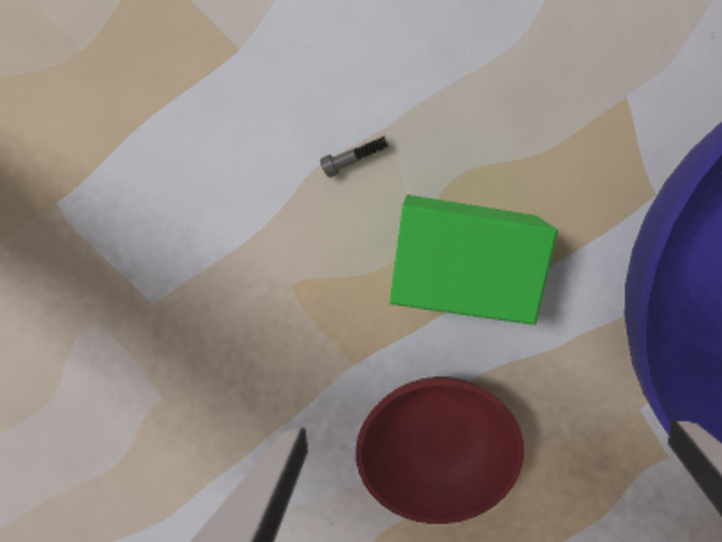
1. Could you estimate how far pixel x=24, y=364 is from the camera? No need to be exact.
I'd estimate 11in.
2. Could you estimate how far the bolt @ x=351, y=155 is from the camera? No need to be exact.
I'd estimate 9in.
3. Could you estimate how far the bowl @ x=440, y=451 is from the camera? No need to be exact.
I'd estimate 10in.
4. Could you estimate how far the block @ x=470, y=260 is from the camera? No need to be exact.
I'd estimate 7in.
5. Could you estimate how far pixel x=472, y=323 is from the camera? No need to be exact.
I'd estimate 9in.
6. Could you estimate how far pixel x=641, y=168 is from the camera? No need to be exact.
I'd estimate 8in.
